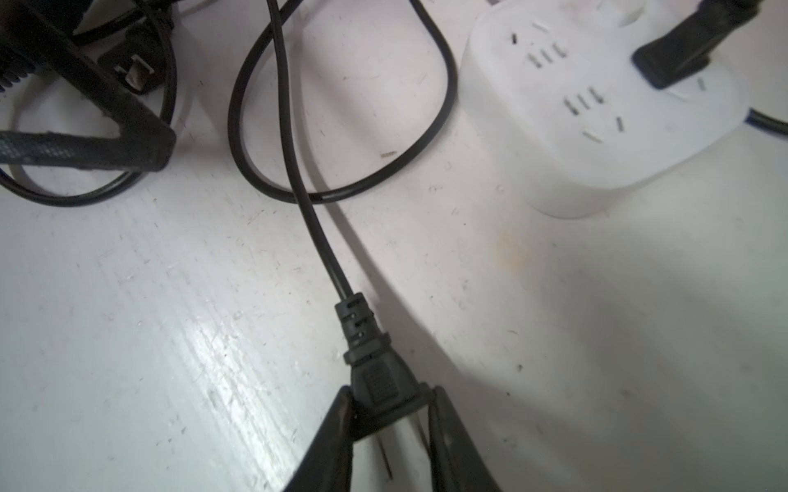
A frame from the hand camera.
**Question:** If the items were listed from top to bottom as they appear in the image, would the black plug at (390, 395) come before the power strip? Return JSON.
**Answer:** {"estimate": "no"}

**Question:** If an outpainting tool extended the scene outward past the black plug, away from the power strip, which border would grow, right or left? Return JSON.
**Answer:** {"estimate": "left"}

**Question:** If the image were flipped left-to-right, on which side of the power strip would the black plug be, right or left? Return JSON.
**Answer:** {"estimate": "right"}

